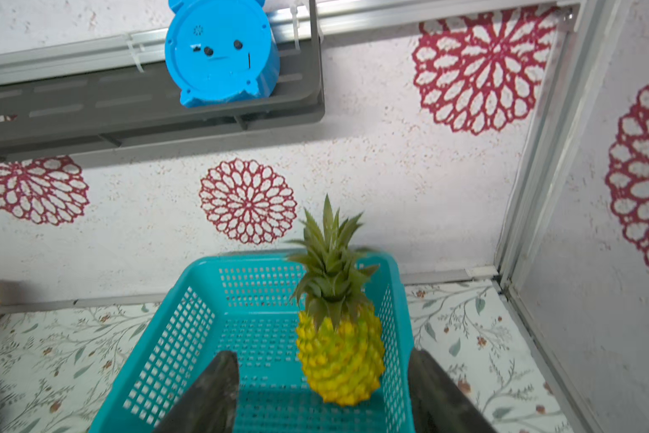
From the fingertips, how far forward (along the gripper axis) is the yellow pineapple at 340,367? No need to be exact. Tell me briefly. Roughly 149 millimetres.
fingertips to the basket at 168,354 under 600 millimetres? yes
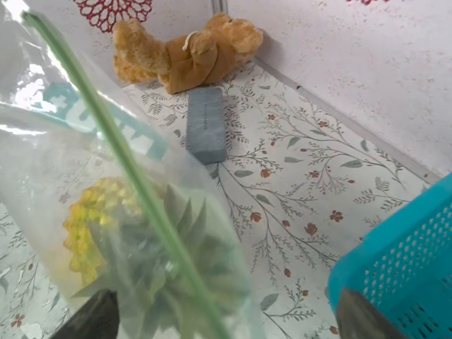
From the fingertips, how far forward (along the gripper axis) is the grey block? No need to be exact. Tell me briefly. Roughly 389 millimetres.
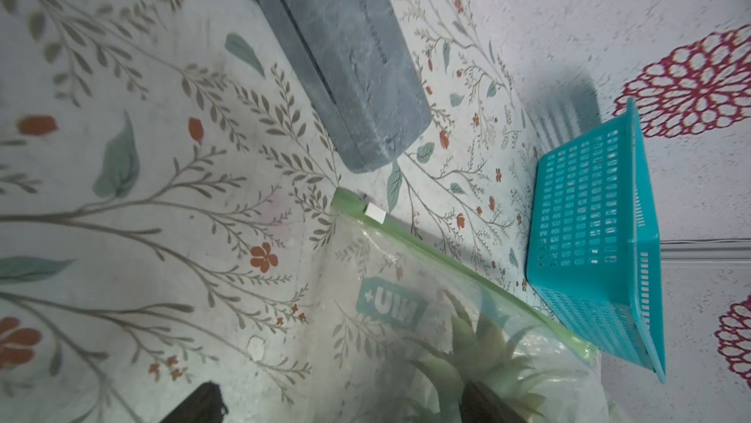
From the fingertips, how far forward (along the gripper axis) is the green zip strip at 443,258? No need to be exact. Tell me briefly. Roughly 111 millimetres.
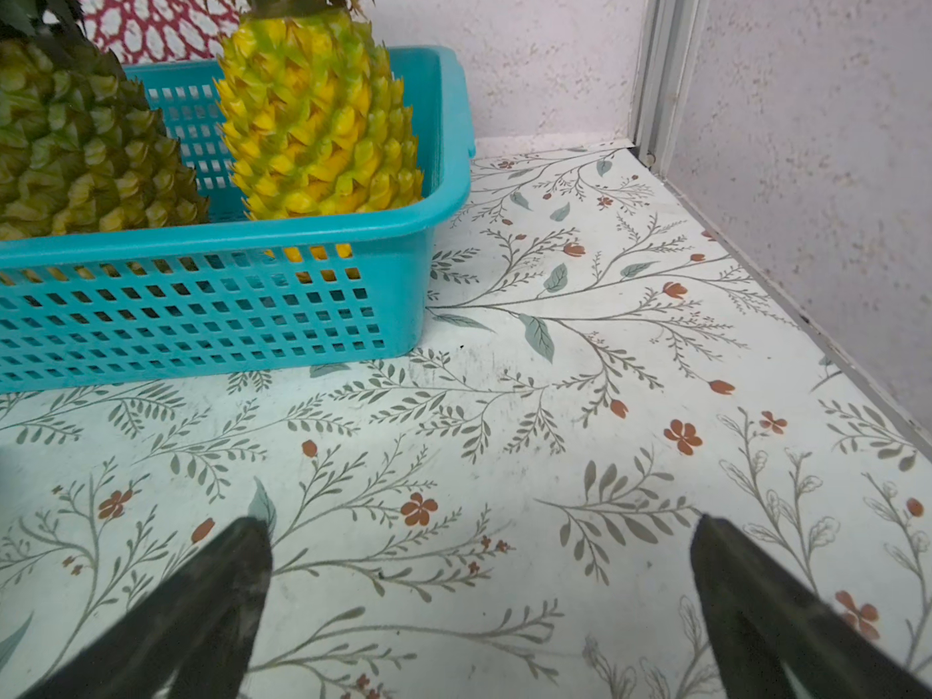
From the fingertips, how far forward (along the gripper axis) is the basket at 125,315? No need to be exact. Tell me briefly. Roughly 119 millimetres.
